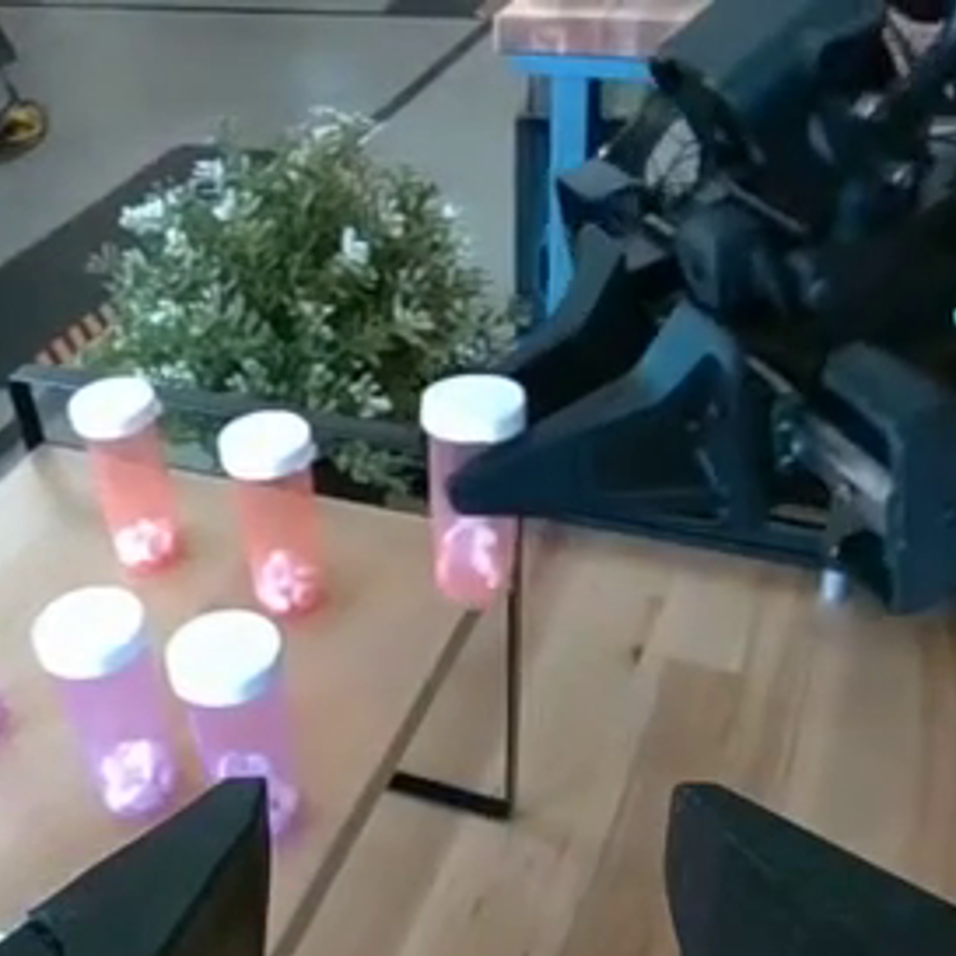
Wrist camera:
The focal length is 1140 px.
Which way should the camera turn, right or left, for the white cap seen at (225, 649) to leave the frame before whatever is at the centre of the current view does? Answer in JSON.
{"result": "right"}
If you cropped rows off the bottom of the photo one at a time, which of the white cap seen at (225, 649) or the pink white-capped bottle seen at (264, 442) would disappear first? Answer in JSON.
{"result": "the white cap"}
